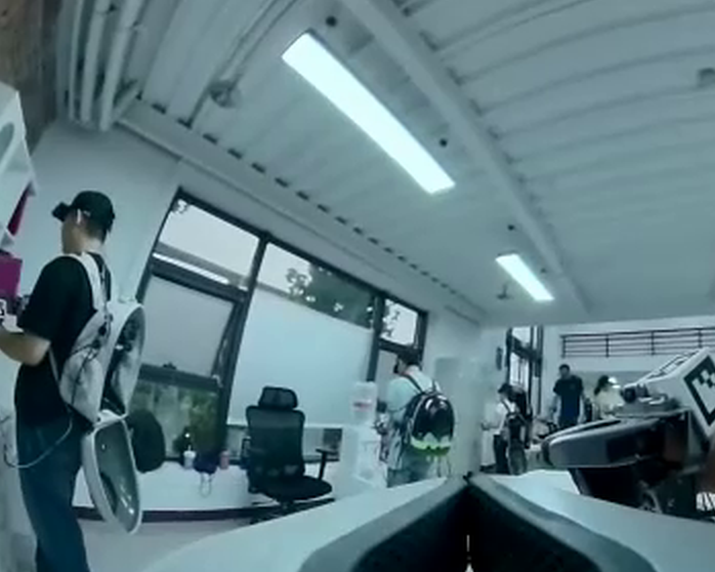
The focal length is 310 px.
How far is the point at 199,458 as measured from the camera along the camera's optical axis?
231.3 centimetres

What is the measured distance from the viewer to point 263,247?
10.810 feet

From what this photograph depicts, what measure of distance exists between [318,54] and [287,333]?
2564mm

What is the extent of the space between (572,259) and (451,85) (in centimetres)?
246.9

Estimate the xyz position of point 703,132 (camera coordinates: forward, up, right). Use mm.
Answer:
(1082, 1106, 2050)

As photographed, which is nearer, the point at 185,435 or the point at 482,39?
the point at 482,39

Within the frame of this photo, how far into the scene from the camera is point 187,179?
2.730 meters

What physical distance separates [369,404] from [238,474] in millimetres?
1411

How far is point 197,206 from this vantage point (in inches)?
114.73

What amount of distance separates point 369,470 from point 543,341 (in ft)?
9.706

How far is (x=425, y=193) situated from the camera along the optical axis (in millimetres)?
2702

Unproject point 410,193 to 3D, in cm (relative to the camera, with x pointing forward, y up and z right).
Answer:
(276.5, 84.3, 45.3)

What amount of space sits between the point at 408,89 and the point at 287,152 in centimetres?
122.8

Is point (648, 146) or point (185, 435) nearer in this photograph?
point (648, 146)

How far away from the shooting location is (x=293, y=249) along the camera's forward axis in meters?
3.485

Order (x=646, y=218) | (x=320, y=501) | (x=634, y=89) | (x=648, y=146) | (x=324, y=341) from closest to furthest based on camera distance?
1. (x=634, y=89)
2. (x=648, y=146)
3. (x=646, y=218)
4. (x=320, y=501)
5. (x=324, y=341)

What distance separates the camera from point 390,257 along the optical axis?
3948mm

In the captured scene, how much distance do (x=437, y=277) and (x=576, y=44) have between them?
11.392ft

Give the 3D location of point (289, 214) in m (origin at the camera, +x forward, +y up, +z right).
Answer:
(3.163, 0.703, -0.675)

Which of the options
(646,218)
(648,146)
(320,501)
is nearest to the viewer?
(648,146)

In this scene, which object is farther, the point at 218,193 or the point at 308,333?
the point at 308,333

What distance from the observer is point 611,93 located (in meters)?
1.253

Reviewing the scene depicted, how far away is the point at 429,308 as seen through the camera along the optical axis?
4.451m
